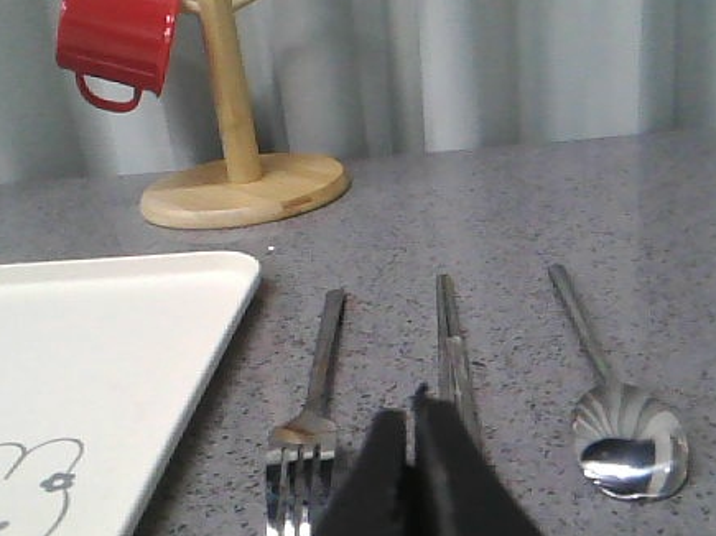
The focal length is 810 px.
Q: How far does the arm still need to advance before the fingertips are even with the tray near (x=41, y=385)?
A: ~211 millimetres
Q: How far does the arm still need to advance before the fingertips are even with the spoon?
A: ~133 millimetres
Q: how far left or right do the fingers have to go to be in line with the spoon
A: 72 millimetres right
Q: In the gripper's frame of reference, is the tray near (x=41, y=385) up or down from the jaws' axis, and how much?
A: 111 millimetres down
